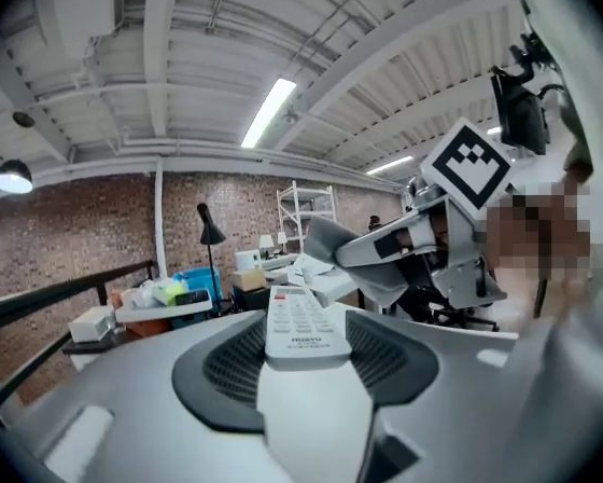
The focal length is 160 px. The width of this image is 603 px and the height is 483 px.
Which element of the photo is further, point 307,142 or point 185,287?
point 307,142

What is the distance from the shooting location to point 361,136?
111.35 inches

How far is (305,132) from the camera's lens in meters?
2.621

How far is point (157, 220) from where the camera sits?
1.885m

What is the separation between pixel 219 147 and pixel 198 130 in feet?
1.730

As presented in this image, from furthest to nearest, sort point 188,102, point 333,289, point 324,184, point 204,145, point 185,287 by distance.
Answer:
1. point 324,184
2. point 204,145
3. point 188,102
4. point 333,289
5. point 185,287

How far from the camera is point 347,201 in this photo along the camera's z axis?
4.364m

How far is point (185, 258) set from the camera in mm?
2208

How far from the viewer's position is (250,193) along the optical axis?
2842 mm

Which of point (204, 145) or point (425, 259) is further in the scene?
point (204, 145)

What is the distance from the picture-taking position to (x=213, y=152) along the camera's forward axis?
7.129ft

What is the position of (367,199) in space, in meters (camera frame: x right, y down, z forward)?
(2.159, -1.337, 4.975)

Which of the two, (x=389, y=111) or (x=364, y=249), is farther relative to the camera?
(x=389, y=111)

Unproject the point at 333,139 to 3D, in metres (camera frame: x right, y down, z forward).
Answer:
(0.662, -2.096, 2.969)

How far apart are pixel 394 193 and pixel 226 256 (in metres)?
6.597

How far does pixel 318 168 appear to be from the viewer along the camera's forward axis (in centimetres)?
359.7

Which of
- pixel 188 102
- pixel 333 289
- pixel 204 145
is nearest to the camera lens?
pixel 333 289

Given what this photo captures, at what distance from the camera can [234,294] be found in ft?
2.581

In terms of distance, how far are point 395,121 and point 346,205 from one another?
95.80 inches

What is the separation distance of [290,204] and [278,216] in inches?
14.53

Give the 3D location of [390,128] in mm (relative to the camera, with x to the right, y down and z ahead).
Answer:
(1651, -2059, 2397)

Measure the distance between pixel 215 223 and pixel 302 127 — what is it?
2.023 metres

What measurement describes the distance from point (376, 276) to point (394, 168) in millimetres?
5623
